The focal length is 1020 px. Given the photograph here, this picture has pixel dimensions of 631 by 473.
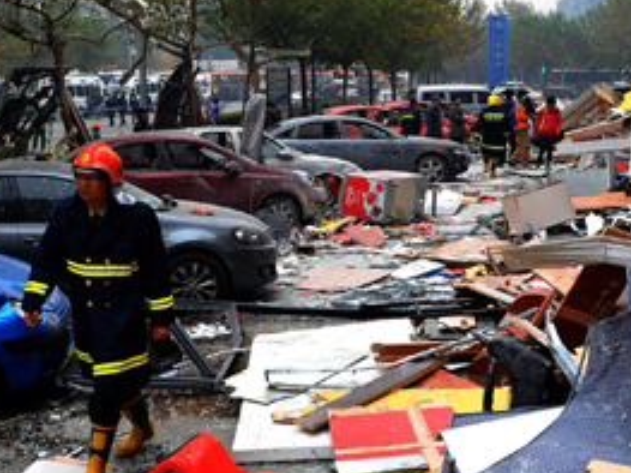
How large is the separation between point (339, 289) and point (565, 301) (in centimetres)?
470

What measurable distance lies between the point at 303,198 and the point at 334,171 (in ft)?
10.2

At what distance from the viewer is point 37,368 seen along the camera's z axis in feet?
22.9

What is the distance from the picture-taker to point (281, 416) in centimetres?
652

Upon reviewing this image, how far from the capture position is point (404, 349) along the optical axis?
7.43 meters

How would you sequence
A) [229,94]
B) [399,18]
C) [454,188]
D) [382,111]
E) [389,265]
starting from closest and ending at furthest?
[389,265], [454,188], [382,111], [399,18], [229,94]

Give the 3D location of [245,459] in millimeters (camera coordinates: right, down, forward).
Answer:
(-412, 1317, 6056)

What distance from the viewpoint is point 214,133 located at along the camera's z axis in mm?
15739

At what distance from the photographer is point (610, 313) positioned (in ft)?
20.9

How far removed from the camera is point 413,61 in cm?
4784

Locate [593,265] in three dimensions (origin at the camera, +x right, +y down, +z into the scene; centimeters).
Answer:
(178, 18, 656)

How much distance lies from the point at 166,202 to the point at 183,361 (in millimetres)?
2616

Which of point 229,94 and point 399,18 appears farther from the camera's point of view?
point 229,94

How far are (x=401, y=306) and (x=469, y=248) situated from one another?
2.80 meters

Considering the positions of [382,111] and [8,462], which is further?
[382,111]

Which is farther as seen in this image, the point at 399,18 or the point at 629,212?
the point at 399,18

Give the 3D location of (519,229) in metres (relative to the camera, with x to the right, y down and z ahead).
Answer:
(2.22, -0.08, 11.16)

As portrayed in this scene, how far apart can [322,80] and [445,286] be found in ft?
197

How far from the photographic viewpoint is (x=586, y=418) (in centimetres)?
440

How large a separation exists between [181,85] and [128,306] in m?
18.3

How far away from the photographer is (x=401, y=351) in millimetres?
7427

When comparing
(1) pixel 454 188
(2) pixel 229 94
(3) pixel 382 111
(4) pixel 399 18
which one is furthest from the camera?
(2) pixel 229 94

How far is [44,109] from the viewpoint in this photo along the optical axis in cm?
1802
